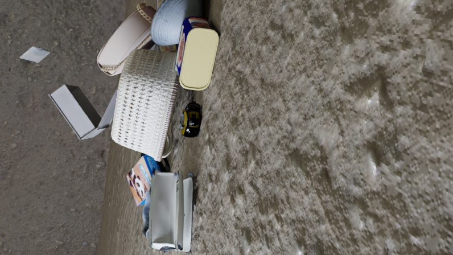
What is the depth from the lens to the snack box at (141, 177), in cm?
131.5
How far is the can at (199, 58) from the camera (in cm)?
96.5
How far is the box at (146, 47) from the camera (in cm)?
148.4
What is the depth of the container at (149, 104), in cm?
117.0
